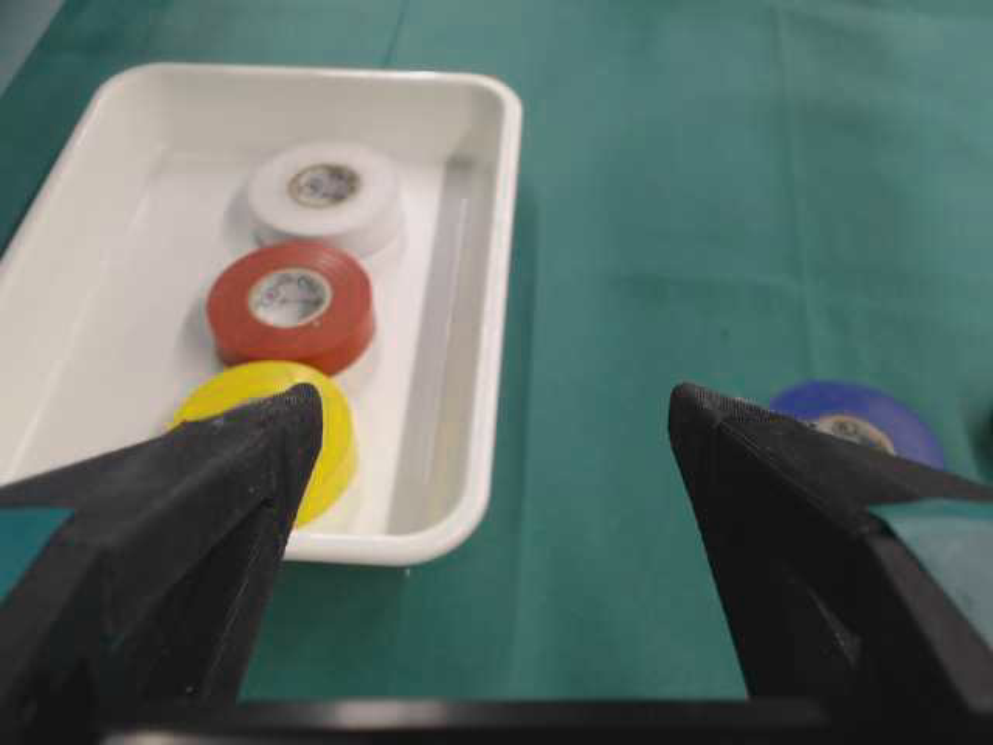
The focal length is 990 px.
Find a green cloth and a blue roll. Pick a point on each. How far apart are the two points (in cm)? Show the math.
Green cloth: at (756, 179), depth ≈ 52.9 cm
Blue roll: at (854, 412), depth ≈ 40.8 cm
Offset across the image ≈ 11.9 cm
Depth offset = 52.9 − 40.8 = 12.1 cm
Distance = √(offset across the image² + depth offset²) = √(11.9² + 12.1²) = 17.0 cm
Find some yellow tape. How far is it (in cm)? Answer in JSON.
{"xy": [242, 384], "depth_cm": 41.0}
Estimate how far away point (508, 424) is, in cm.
42.4
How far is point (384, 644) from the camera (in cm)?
36.0
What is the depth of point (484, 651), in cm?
35.9
